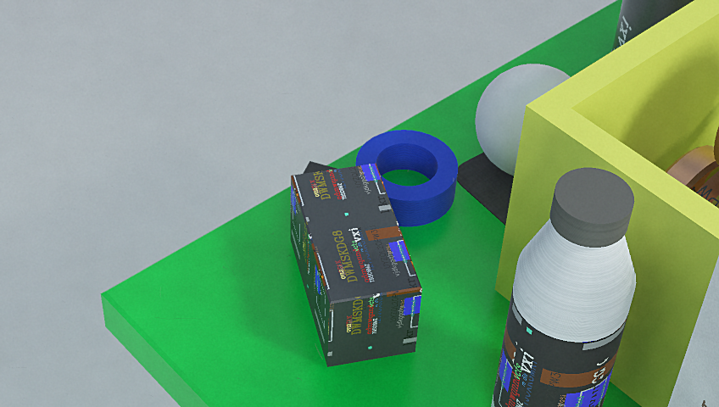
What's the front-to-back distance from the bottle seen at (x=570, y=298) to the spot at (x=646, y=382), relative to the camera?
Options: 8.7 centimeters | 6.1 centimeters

8.7 centimeters

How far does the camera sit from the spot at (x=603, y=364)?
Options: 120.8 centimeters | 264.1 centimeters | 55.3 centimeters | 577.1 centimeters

55.3 centimeters

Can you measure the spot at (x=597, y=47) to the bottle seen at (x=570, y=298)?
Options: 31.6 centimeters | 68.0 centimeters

31.6 centimeters

